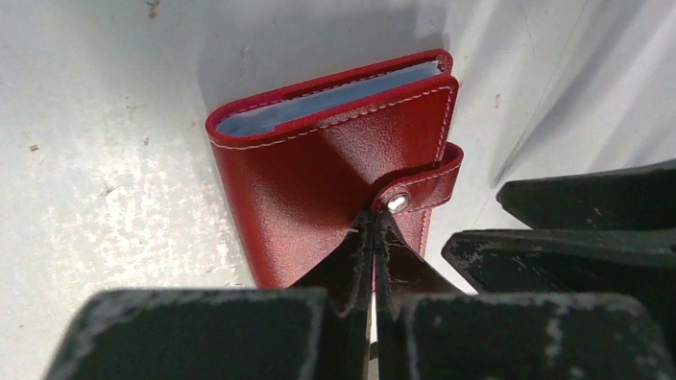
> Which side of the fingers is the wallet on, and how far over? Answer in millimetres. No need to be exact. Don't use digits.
left: twelve millimetres
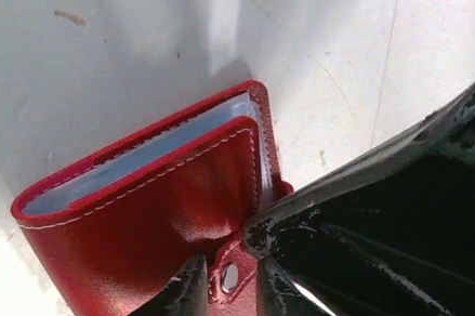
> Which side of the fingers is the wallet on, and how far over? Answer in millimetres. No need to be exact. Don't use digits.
left: twenty-one millimetres
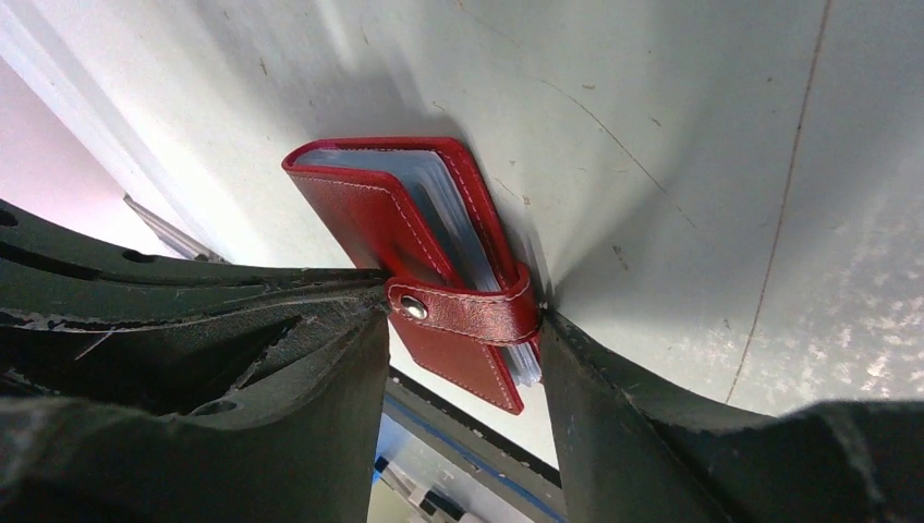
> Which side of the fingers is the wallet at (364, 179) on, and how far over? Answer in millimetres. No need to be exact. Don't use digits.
left: twenty-seven millimetres
